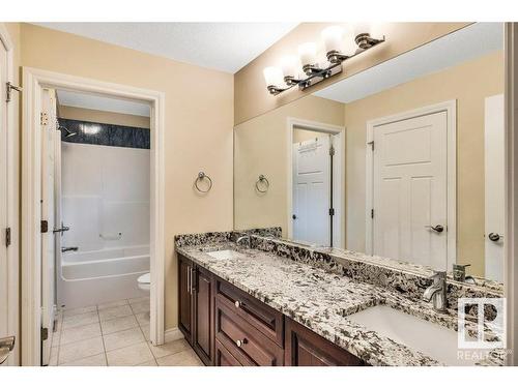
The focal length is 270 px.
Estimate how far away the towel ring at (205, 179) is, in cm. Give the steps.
Opposite edges: (203, 171), (203, 193)
Physical span ≈ 20.0 cm
Span in pixels = 193 - 171 = 22 px
Depth = focal length * physical span / span in pixels = 270 * 20.0 / 22 = 245.5 cm
